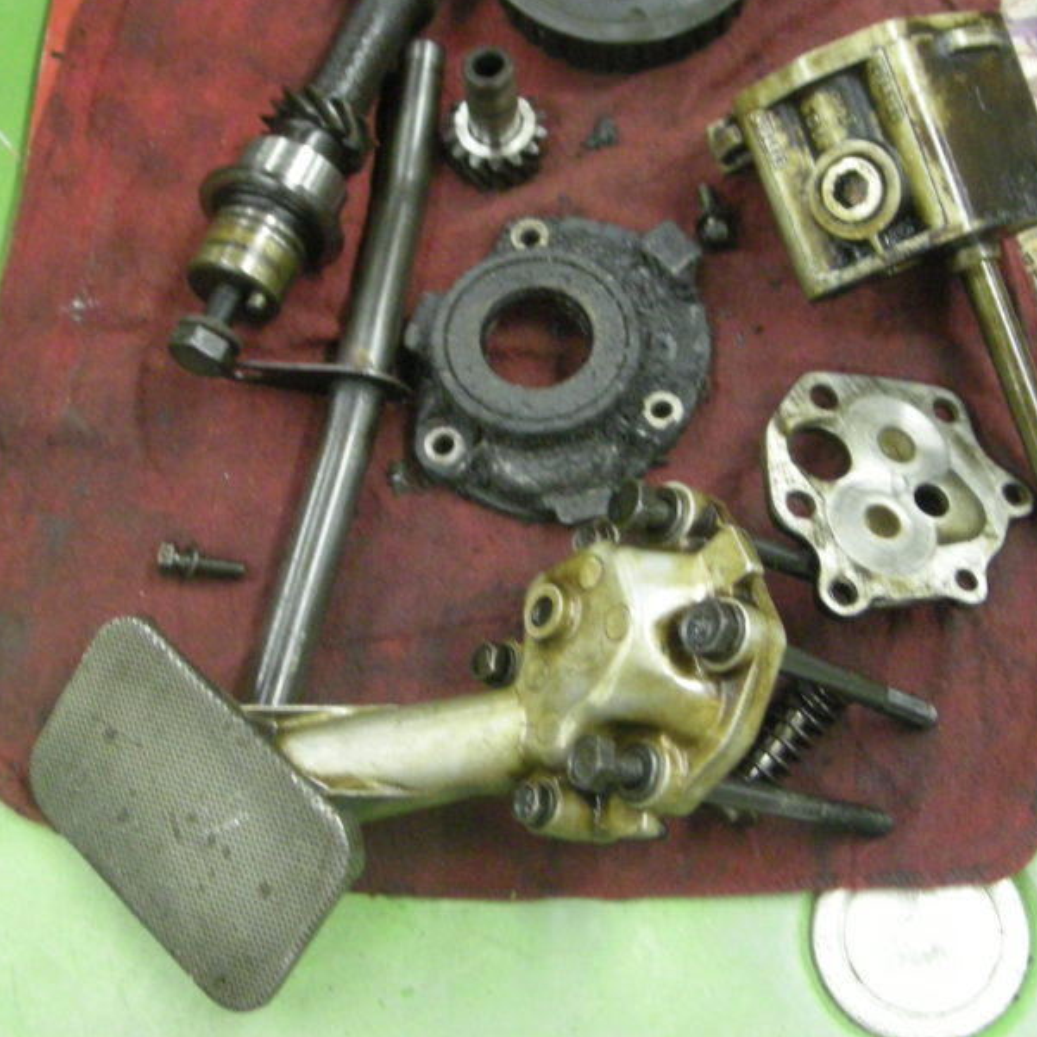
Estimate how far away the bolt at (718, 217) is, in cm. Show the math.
Edges: (709, 184), (709, 251)
Actual size ≈ 2.2 cm
Size in pixels = 251 - 184 = 67 px
Focal length ≈ 1790 px
Depth = focal length · actual size / size in pixels = 1790 · 2.2 / 67 = 58.8 cm
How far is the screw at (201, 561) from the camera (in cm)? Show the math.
Edges: (155, 557), (247, 573)
Actual size ≈ 2.7 cm
Size in pixels = √((247 - 155)² + (573 - 557)²) = 93 px
Depth = focal length · actual size / size in pixels = 1790 · 2.7 / 93 = 52.0 cm
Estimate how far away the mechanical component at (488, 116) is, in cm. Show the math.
Edges: (493, 46), (493, 187)
Actual size ≈ 4.5 cm
Size in pixels = 187 - 46 = 141 px
Depth = focal length · actual size / size in pixels = 1790 · 4.5 / 141 = 57.1 cm
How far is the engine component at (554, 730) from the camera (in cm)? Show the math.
Edges: (132, 915), (914, 696)
Actual size ≈ 21.9 cm
Size in pixels = √((914 - 132)² + (915 - 696)²) = 812 px
Depth = focal length · actual size / size in pixels = 1790 · 21.9 / 812 = 48.3 cm
